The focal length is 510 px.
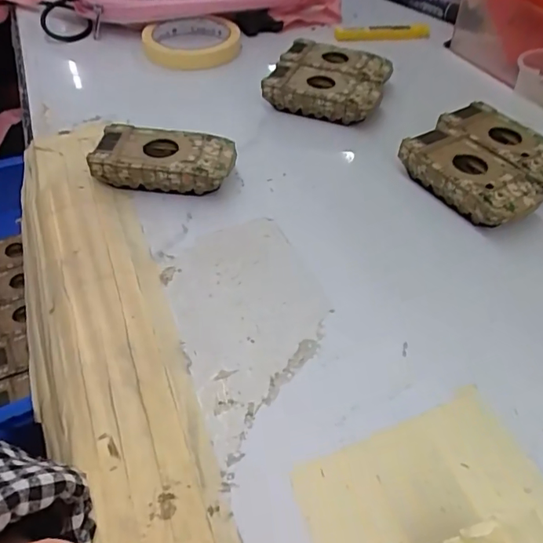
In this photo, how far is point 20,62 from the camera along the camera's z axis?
1.664ft

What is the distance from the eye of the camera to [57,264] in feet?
1.025

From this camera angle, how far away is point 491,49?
531 mm

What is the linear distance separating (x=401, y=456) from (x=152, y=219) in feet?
0.719

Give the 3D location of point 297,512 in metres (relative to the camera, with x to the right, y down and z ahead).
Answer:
(0.011, 0.104, 0.220)

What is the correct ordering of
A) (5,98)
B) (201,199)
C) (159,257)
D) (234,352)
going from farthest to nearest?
1. (5,98)
2. (201,199)
3. (159,257)
4. (234,352)

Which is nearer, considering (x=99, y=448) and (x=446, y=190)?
(x=99, y=448)

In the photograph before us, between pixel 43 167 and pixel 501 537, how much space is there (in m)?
0.369

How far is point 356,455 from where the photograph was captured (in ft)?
0.773

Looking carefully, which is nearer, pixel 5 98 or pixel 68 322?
pixel 68 322

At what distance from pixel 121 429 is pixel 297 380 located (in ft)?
0.292

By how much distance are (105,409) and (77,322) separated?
58mm

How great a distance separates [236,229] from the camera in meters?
0.340

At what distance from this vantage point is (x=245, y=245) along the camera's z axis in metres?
0.333

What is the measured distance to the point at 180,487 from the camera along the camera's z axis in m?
0.224

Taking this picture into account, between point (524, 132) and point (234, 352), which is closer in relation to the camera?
point (234, 352)

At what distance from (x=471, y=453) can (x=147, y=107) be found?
52.2 cm

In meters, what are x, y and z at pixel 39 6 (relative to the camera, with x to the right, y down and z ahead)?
(-0.272, -0.311, 0.598)

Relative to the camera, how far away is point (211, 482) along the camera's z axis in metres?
0.226

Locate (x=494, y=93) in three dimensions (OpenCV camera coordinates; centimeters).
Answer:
(22.6, -18.0, 51.6)

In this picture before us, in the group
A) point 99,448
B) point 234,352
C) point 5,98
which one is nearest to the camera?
point 99,448

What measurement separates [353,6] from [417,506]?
555mm

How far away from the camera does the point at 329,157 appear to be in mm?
400
